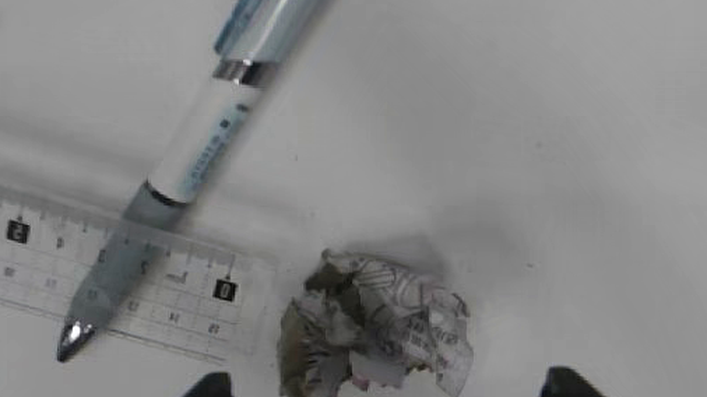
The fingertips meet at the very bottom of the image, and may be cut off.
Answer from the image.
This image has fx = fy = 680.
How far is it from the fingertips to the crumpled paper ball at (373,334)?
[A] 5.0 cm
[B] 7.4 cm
A
